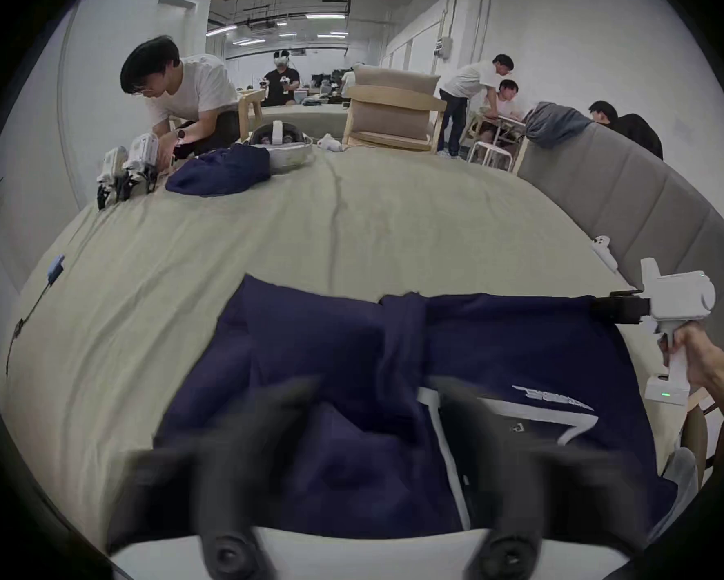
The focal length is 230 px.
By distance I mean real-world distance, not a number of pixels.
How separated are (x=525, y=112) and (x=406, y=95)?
7.532 feet

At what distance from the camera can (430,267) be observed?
306mm

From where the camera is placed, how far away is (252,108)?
2.796 feet

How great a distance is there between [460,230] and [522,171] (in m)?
0.80

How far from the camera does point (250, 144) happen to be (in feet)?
1.85

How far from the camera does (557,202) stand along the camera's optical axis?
24.79 inches

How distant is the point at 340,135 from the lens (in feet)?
5.07

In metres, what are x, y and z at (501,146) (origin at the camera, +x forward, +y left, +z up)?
(2.005, -1.583, 1.646)

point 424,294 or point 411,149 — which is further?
point 411,149

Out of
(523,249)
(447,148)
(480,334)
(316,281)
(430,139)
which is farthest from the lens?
(447,148)

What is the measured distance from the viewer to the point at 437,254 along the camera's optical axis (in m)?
0.33

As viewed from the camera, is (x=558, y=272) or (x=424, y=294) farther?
(x=558, y=272)

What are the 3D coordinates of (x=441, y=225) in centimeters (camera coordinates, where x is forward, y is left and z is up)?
(39.0, -14.2, 11.6)

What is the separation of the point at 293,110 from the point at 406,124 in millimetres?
1147

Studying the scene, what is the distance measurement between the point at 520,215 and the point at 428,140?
88.6 centimetres

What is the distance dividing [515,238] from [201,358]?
0.55m

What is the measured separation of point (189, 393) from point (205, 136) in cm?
101.4

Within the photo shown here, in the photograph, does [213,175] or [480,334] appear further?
[213,175]

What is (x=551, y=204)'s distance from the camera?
61.5 cm

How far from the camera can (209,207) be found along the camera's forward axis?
0.38 metres

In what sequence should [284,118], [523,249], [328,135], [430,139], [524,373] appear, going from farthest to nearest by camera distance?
[284,118]
[430,139]
[328,135]
[523,249]
[524,373]

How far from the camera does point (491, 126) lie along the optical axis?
1.87m

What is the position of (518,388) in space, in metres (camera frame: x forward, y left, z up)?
(0.167, -0.140, -0.090)
